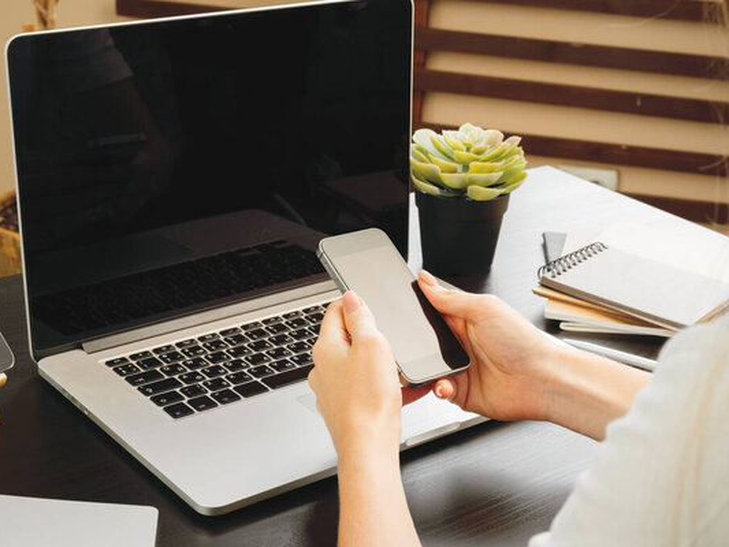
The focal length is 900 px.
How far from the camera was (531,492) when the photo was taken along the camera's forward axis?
0.77 meters

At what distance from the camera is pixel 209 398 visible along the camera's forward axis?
86 centimetres

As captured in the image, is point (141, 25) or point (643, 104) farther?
point (643, 104)

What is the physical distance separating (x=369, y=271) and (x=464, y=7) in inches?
76.1

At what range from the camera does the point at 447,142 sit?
1.14 metres

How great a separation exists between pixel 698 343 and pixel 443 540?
0.98ft

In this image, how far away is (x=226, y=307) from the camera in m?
1.01

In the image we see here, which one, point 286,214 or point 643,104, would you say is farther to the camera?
point 643,104

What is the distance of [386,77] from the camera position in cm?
105

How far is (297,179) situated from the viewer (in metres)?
1.03

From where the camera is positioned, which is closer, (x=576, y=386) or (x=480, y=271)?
(x=576, y=386)

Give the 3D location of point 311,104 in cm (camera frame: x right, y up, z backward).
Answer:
(-6, 19, -101)

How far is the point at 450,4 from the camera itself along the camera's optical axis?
2.67 m

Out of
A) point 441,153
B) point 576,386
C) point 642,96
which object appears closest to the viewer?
point 576,386

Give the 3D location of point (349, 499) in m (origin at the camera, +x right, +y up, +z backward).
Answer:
(-0.01, -0.17, -0.68)

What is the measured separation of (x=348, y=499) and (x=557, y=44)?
2.17m

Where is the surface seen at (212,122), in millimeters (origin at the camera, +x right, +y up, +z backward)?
(-161, 161, -955)

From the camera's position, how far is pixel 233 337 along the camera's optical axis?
967mm

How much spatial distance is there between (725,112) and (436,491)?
41 centimetres

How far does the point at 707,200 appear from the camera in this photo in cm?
266

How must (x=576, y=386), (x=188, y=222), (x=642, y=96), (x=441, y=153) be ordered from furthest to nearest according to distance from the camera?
(x=642, y=96) → (x=441, y=153) → (x=188, y=222) → (x=576, y=386)

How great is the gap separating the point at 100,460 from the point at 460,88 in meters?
2.11

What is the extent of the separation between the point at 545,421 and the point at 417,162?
1.33 feet
